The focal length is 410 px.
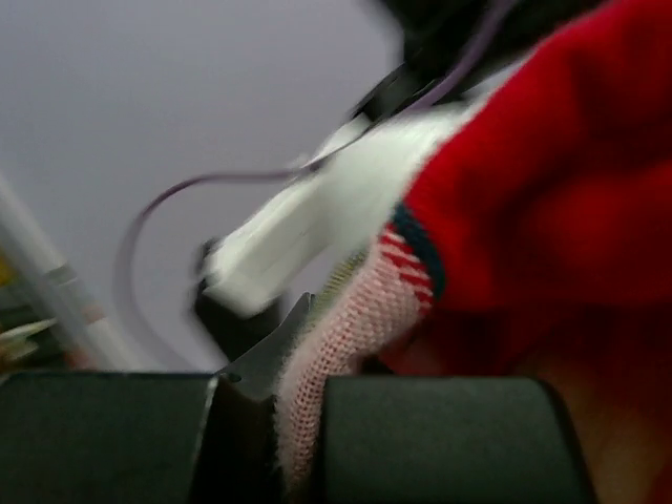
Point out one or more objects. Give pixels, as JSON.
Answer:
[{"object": "pillowcase", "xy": [525, 189]}, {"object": "grey wall", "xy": [158, 95]}, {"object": "purple cable", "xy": [166, 195]}]

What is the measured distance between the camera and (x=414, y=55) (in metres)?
0.284

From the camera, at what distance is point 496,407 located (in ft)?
0.105

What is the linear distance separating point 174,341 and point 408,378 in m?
0.870

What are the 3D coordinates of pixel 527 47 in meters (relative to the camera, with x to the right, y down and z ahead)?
(0.122, -0.135, 0.260)

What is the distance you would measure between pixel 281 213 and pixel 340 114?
1.073ft

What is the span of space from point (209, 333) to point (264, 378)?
287 millimetres

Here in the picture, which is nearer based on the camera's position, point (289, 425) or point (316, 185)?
point (289, 425)

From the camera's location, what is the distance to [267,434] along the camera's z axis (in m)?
0.051

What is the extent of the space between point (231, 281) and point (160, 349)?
59.6 centimetres

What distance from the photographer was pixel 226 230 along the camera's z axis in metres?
0.699

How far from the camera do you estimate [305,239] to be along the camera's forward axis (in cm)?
33.6

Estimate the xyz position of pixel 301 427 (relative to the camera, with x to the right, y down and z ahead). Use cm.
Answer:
(-0.4, 2.1, 5.0)

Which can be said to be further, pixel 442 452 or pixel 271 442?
pixel 271 442

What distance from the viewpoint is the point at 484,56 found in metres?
0.269

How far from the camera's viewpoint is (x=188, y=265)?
73.1 centimetres

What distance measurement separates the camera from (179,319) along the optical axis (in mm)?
793

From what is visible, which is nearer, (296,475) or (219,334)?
(296,475)
